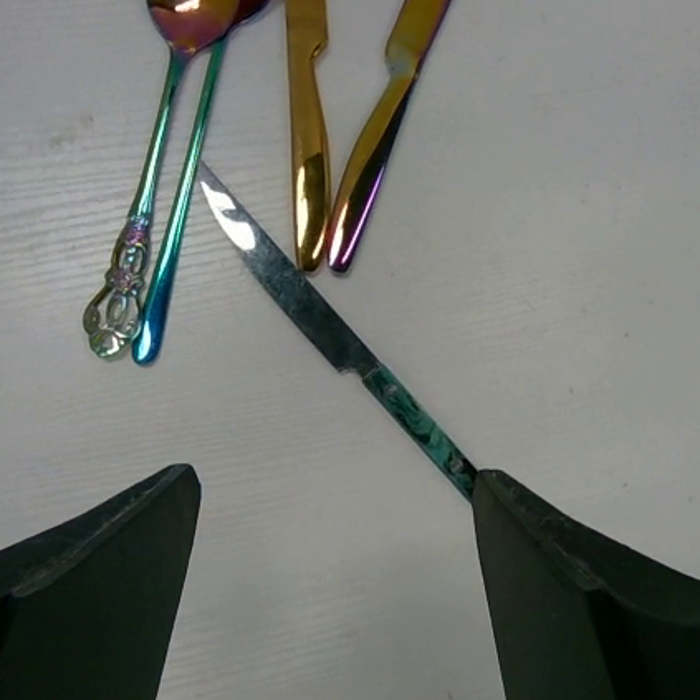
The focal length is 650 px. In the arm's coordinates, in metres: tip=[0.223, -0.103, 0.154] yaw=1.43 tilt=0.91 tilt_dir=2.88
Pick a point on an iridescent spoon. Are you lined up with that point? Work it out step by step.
Iridescent spoon: pixel (158, 302)
Spot straight below the gripper: (299, 450)
Gap right in the picture ≈ -0.063 m
Gap up in the picture ≈ 0.064 m
Picture right, in the arm's axes = (cos(yaw), sin(yaw)) = (cos(1.43), sin(1.43)) = (0.140, 0.990)
Picture up, in the arm's axes = (-sin(yaw), cos(yaw)) = (-0.990, 0.140)
Move = gap right * picture right + gap up * picture up = -0.063 * (0.140, 0.990) + 0.064 * (-0.990, 0.140) = (-0.072, -0.053) m
Target = tip + move = (0.223, -0.103) + (-0.072, -0.053) = (0.151, -0.156) m
Length of the move = sqrt((-0.072)^2 + (-0.053)^2) = 0.089 m
Lined up (within 0.02 m)? 0.089 >= 0.02, so no
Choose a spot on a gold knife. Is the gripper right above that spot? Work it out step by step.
Gold knife: pixel (368, 164)
Spot straight below the gripper: (299, 450)
Gap right in the picture ≈ 0.029 m
Gap up in the picture ≈ 0.128 m
Picture right, in the arm's axes = (cos(yaw), sin(yaw)) = (cos(1.43), sin(1.43)) = (0.140, 0.990)
Picture up, in the arm's axes = (-sin(yaw), cos(yaw)) = (-0.990, 0.140)
Move = gap right * picture right + gap up * picture up = 0.029 * (0.140, 0.990) + 0.128 * (-0.990, 0.140) = (-0.123, 0.047) m
Target = tip + move = (0.223, -0.103) + (-0.123, 0.047) = (0.100, -0.056) m
Length of the move = sqrt((-0.123)^2 + 0.047^2) = 0.132 m
Lined up (within 0.02 m)? 0.132 >= 0.02, so no
